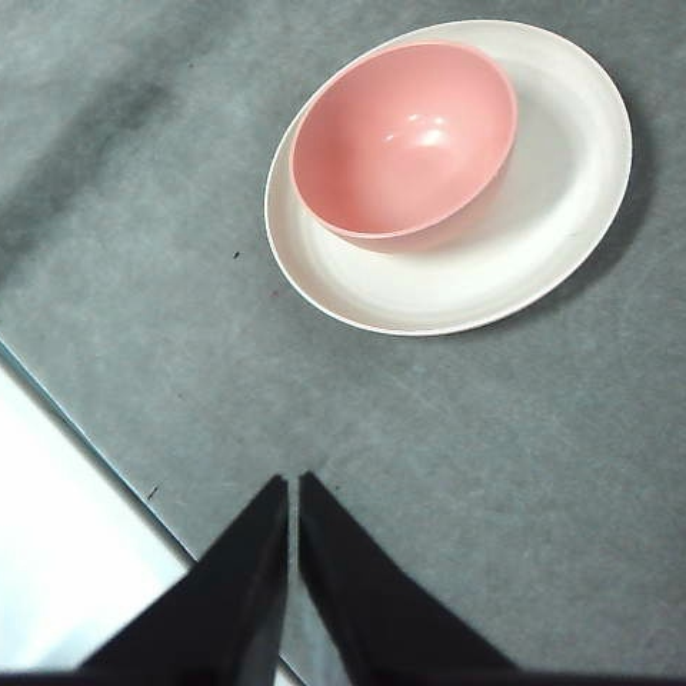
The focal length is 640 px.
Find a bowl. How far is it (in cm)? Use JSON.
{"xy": [403, 136], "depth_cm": 38.7}
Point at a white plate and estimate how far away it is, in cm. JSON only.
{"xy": [533, 225], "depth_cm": 35.0}
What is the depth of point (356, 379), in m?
0.358
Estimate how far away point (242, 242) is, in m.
0.423
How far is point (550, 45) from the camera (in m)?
0.363
